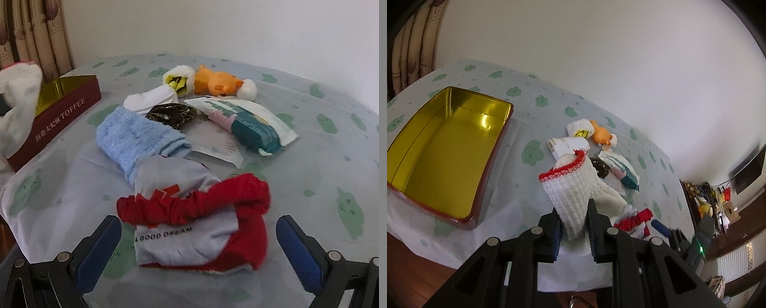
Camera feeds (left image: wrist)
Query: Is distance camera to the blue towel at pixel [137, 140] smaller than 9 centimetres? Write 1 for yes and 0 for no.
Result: 0
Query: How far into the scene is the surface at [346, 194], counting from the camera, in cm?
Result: About 15.2 centimetres
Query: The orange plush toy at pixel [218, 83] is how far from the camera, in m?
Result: About 0.287 metres
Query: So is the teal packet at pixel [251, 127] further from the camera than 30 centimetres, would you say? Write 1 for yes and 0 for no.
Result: 0
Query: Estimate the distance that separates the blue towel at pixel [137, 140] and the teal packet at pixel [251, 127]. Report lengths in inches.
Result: About 4.7 inches
